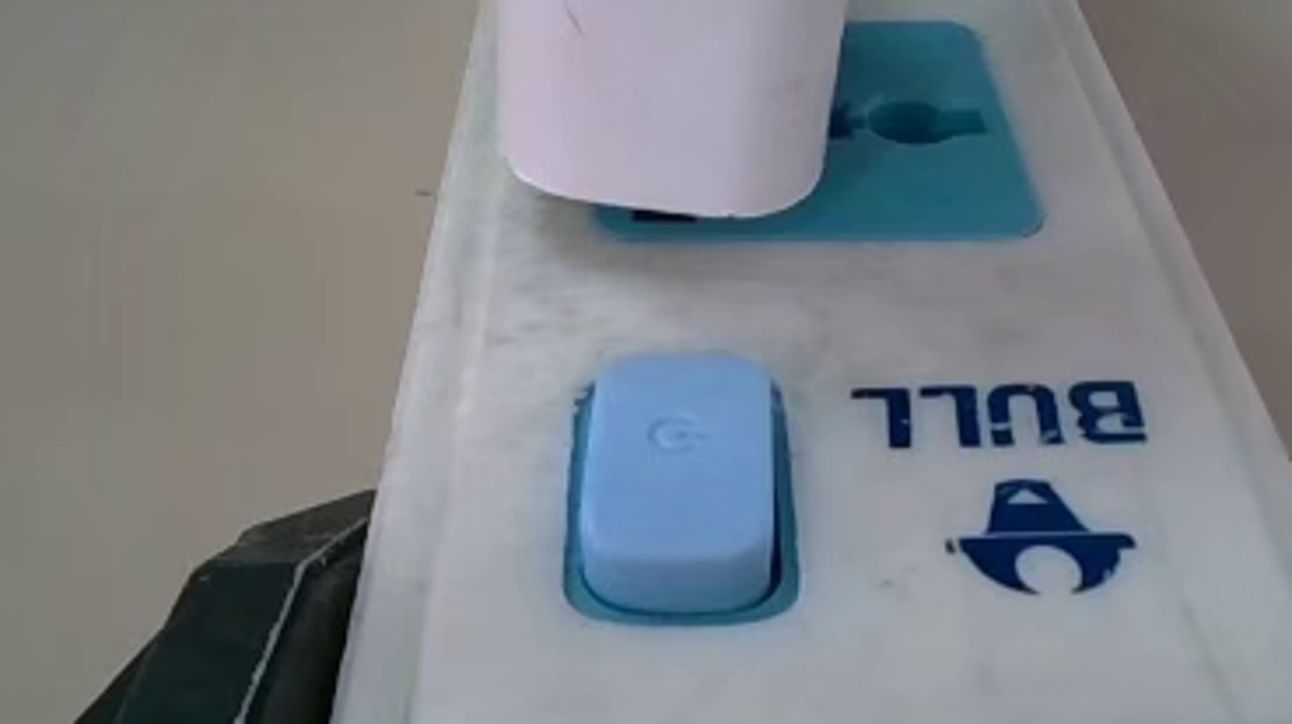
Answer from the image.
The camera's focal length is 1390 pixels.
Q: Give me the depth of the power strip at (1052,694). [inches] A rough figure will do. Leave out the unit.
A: 3
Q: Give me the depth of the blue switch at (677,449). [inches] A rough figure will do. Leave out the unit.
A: 3
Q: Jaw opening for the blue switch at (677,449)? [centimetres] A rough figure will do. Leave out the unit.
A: 1
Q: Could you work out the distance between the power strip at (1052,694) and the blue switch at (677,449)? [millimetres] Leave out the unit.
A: 23
